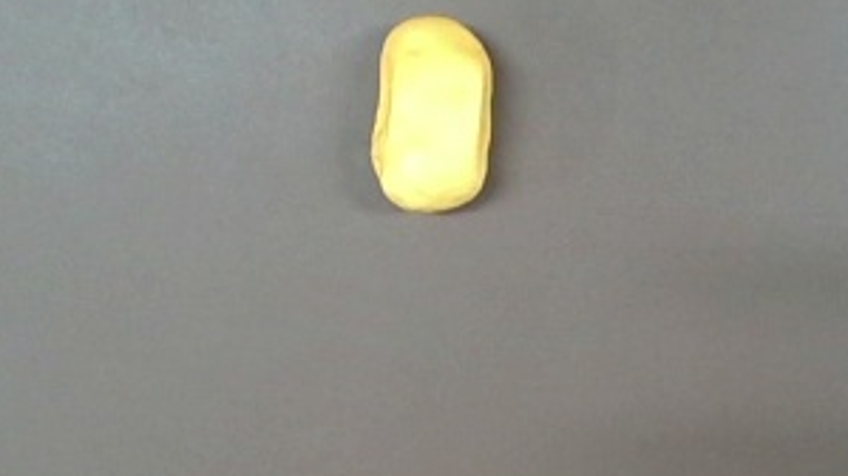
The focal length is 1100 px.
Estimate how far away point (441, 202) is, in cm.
53.7
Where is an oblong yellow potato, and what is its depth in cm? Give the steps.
Location: (429, 143)
Edge pixels: (427, 211), (437, 19)
Span in pixels = √((437 - 427)² + (211 - 19)²) = 192 px
Actual span ≈ 9.0 cm
Distance = focal length · actual span / span in pixels = 1100 · 9.0 / 192 = 51.6 cm
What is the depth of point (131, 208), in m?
0.57
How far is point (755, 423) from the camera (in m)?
0.60
